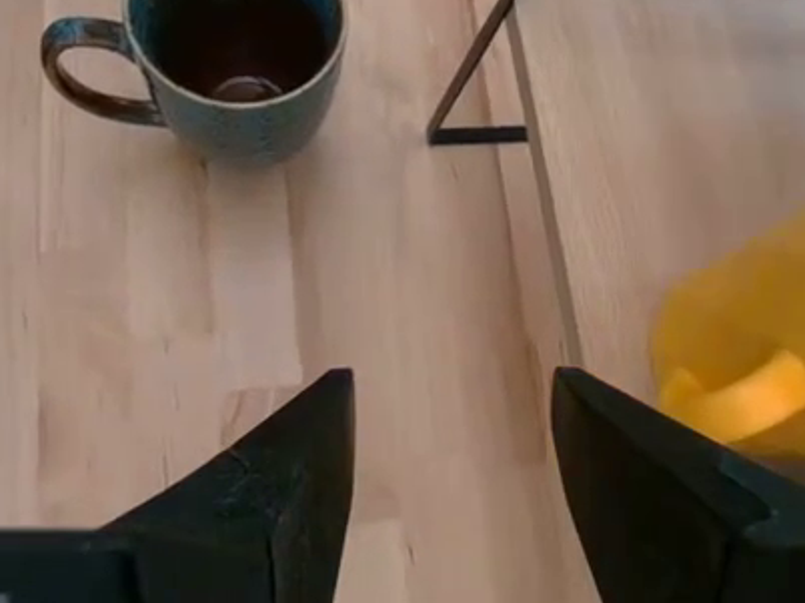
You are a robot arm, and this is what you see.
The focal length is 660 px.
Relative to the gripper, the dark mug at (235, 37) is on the left.
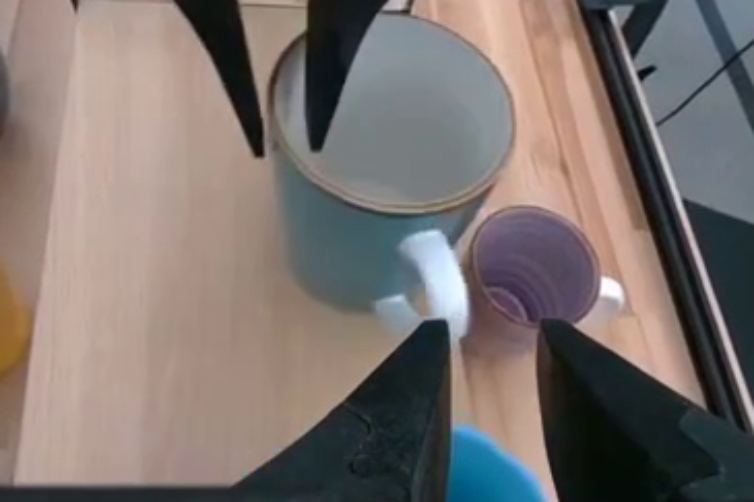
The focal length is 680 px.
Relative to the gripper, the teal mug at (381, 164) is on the left.
